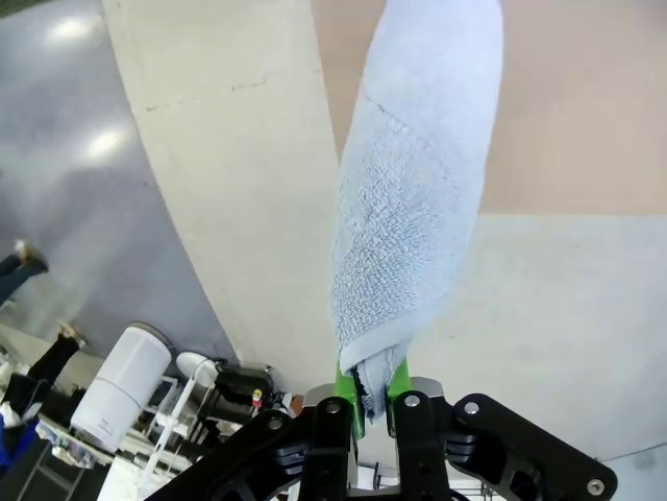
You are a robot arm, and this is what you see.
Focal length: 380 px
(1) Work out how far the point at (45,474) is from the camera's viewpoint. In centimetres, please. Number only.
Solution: 314.0
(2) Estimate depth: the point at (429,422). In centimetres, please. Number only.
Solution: 9.8
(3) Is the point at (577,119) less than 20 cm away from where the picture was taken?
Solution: Nope
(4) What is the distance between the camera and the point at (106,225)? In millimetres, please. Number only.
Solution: 1829
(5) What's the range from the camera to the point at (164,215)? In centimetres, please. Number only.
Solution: 167.3
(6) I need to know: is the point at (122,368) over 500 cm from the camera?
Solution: Nope
